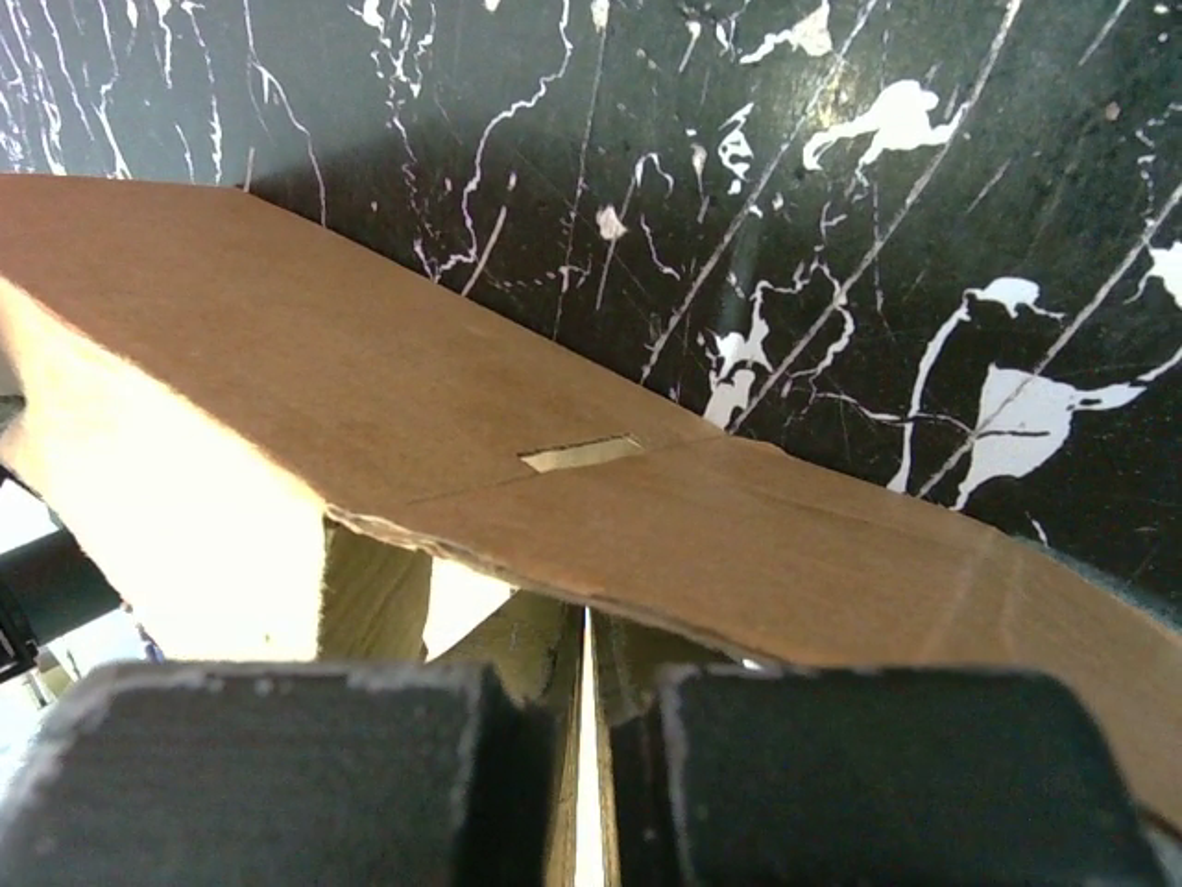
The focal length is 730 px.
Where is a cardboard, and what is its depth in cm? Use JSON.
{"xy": [241, 379], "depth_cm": 9.9}
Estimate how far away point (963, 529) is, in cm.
11.3
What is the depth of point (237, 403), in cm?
9.2
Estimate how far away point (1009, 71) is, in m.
0.093
